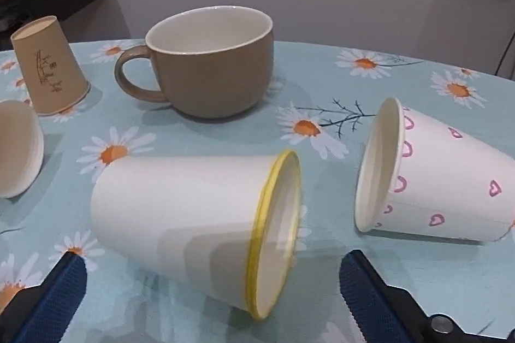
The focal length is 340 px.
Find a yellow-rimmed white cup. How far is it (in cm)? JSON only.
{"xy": [194, 226], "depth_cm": 12.7}
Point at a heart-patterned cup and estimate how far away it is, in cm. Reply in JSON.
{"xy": [437, 182], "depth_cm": 12.8}
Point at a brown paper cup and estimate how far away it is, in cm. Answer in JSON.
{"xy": [49, 70], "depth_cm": 28.7}
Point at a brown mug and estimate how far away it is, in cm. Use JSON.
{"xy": [210, 67], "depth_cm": 22.0}
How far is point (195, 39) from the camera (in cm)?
28.2
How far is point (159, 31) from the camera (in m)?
0.26
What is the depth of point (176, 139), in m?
0.26
